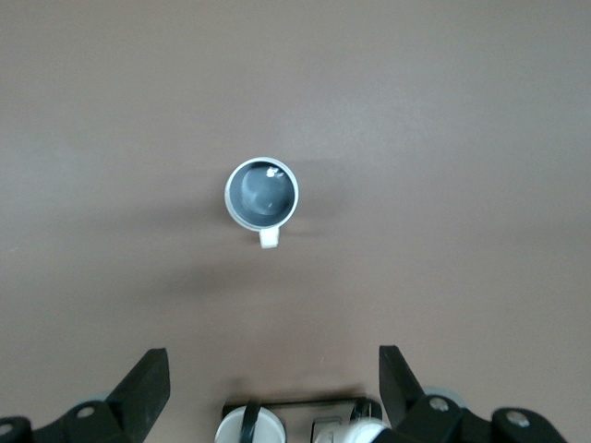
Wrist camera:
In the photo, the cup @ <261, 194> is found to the left of the gripper.
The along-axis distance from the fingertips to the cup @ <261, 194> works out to 338 millimeters.
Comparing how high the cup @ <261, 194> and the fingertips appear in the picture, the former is higher.
